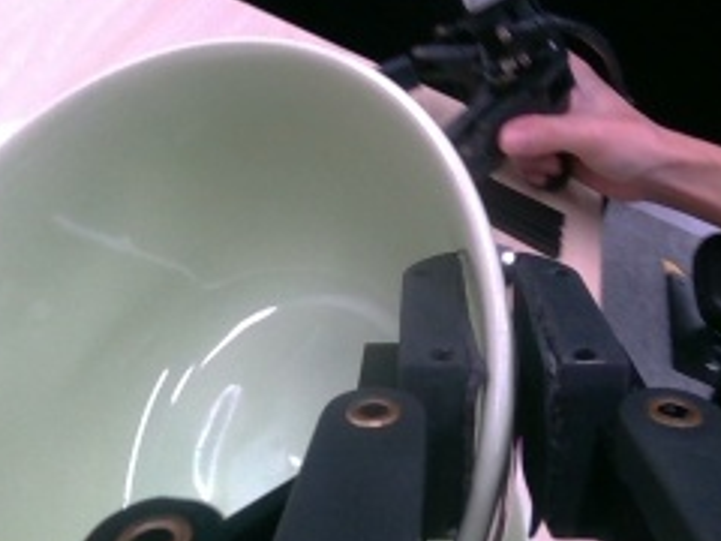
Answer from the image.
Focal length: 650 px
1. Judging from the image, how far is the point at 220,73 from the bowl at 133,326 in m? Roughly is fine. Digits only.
0.07
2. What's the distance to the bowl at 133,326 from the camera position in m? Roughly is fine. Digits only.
0.17
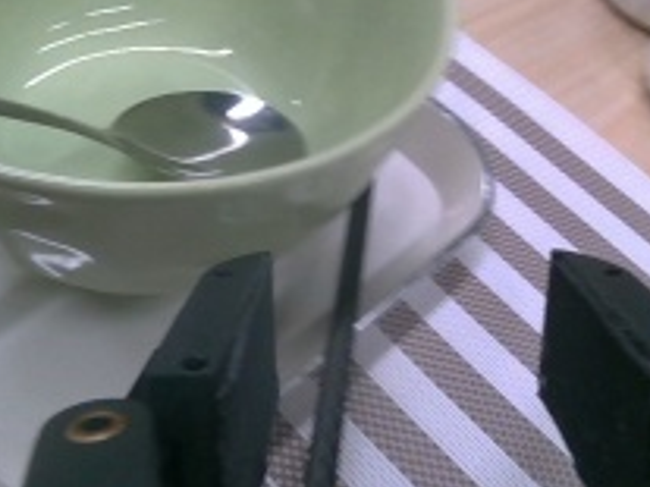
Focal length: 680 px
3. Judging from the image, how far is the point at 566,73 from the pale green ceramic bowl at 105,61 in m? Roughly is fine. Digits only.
0.16
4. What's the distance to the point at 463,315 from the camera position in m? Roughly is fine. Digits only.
0.18
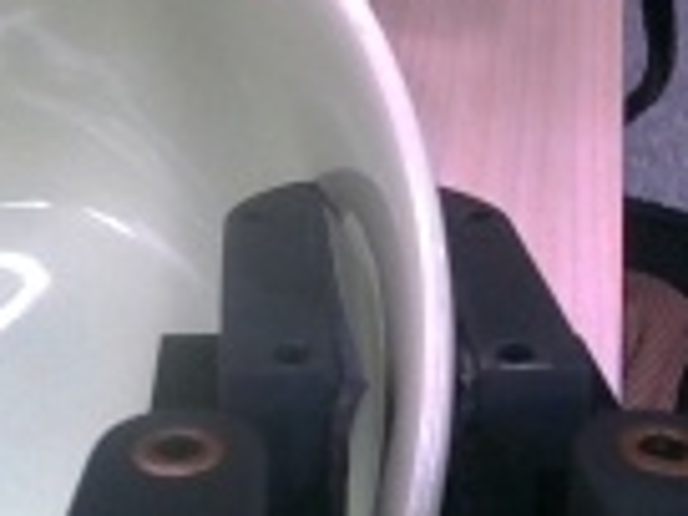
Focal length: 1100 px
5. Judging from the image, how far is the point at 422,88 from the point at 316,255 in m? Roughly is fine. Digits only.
0.16
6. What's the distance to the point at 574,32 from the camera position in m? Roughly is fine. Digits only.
0.27
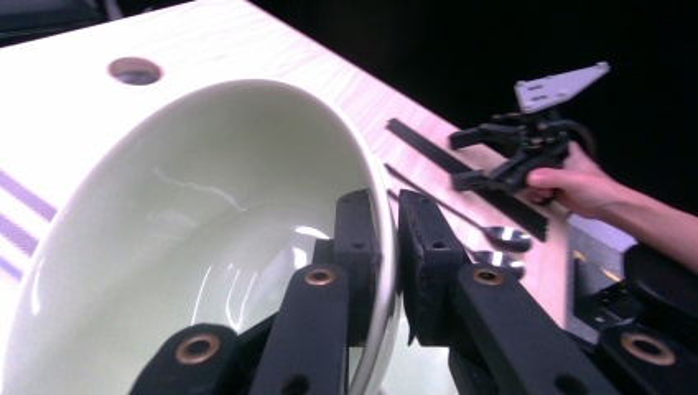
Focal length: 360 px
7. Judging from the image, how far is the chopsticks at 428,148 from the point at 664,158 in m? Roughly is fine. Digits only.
0.56
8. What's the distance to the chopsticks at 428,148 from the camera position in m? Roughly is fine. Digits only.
0.47
